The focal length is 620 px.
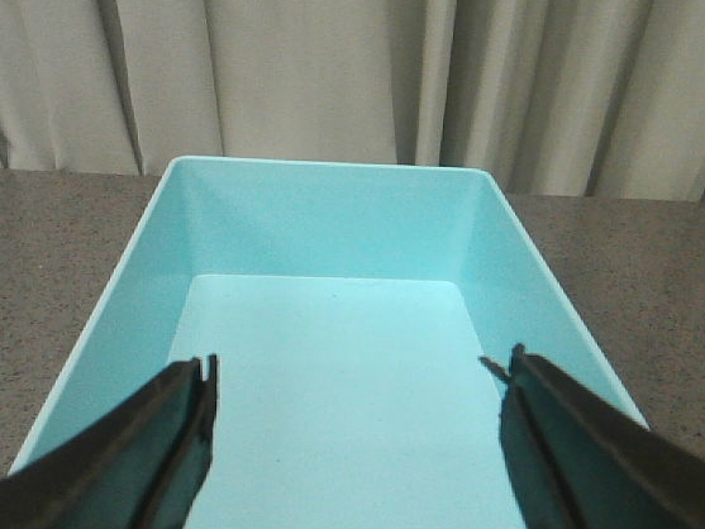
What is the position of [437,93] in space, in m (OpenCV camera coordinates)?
(0.086, -0.174, 0.628)

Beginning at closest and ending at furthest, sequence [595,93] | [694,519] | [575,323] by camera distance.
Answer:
[694,519]
[575,323]
[595,93]

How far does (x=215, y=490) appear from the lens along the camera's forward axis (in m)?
0.333

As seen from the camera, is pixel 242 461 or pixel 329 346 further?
pixel 329 346

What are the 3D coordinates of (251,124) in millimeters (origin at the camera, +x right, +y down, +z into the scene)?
(-106, -147, 650)

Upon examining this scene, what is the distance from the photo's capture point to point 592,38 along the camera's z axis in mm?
625

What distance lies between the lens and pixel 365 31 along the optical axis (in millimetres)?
594

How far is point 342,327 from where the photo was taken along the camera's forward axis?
1.508 ft

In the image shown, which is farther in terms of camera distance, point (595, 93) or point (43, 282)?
point (595, 93)

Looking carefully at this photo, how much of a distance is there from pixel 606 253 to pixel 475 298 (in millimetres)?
193

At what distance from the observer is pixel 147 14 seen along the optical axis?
57.1cm

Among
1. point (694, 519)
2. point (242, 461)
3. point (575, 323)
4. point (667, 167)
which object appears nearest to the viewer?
point (694, 519)

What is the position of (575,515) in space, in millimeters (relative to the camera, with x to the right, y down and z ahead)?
(31, 35, 87)

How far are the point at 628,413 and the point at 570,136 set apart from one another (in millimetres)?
472

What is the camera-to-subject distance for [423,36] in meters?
0.615

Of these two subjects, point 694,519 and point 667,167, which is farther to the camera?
point 667,167

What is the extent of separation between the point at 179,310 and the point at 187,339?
1.11 inches

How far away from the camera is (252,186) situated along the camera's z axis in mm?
469

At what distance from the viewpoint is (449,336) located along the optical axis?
460 mm

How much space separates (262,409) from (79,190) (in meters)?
0.366

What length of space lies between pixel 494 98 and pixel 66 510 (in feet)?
2.099

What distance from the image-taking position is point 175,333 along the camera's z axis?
1.441 feet

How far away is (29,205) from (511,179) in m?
0.512
